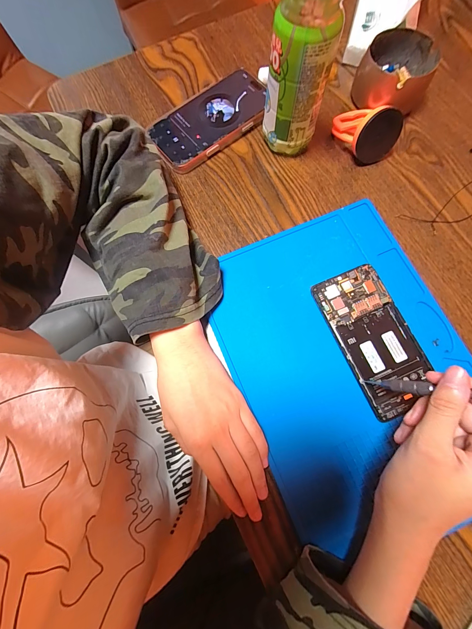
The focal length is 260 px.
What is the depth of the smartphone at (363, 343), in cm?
27.0
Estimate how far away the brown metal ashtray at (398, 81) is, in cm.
33.0
